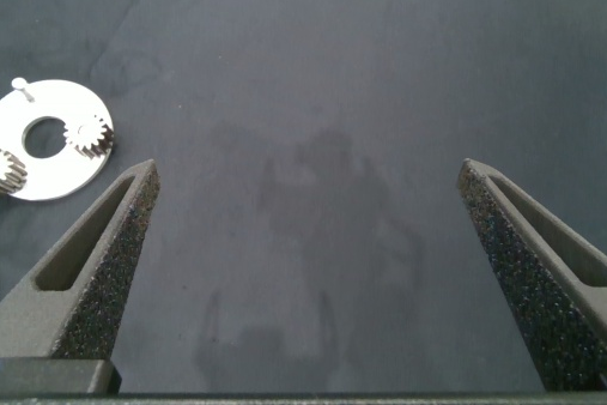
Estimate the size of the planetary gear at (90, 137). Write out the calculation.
Physical size ≈ 4.6 cm
Opposite edges: (68, 144), (113, 131)
Size in pixels = √((113 - 68)² + (144 - 131)²) = 47 px
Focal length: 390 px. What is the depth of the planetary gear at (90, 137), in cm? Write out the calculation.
Depth = focal length · physical size / size in pixels = 390 · 4.6 / 47 = 38.2 cm
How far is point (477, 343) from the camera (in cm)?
37.7
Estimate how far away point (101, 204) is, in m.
0.100
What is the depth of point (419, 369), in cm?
36.7
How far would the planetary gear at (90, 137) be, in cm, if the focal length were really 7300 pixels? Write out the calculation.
Depth = focal length · physical size / size in pixels = 7300 · 4.6 / 47 = 714.5 cm
